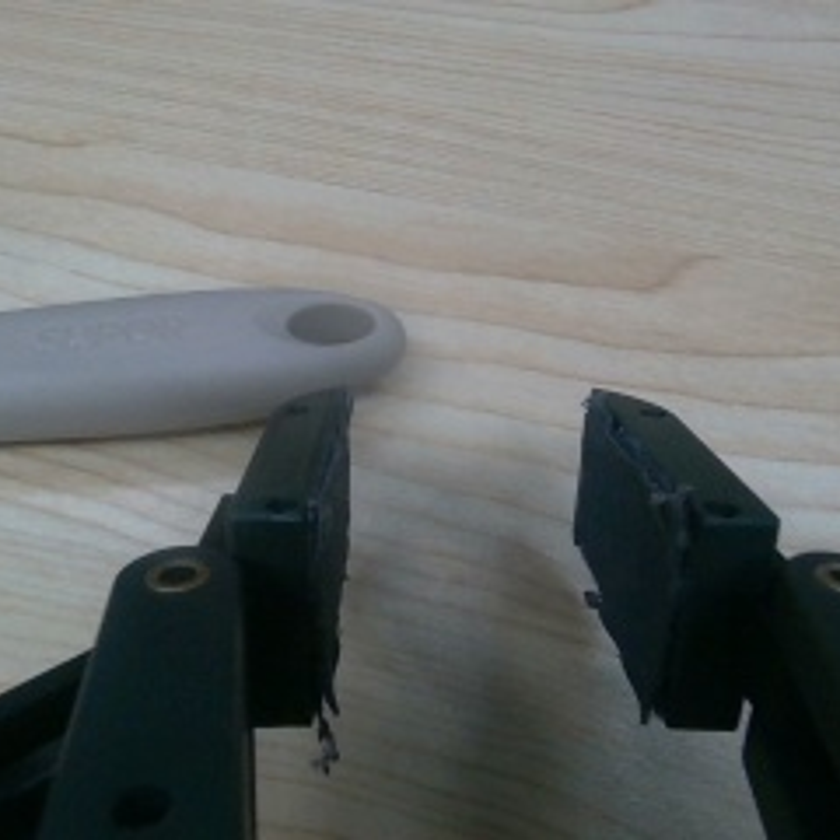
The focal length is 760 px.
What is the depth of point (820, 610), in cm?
6.4
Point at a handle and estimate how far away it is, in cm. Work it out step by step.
Position in the image: (162, 362)
Opposite edges: (20, 311), (31, 440)
Size in pixels = sqrt((31 - 20)^2 + (440 - 311)^2) = 129 px
Physical size: about 2.2 cm
Depth = focal length * physical size / size in pixels = 760 * 2.2 / 129 = 13.0 cm
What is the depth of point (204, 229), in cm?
15.6
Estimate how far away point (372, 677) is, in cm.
10.8
